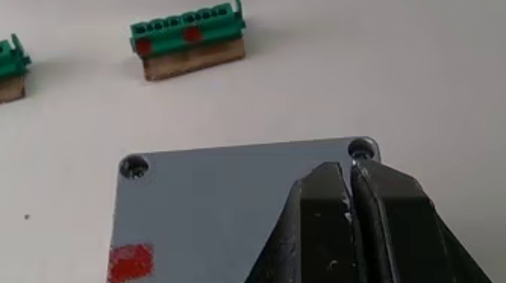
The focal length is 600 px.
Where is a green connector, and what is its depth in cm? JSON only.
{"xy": [159, 37], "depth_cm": 24.7}
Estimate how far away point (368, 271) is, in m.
0.071
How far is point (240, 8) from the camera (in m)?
0.252
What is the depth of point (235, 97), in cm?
24.9
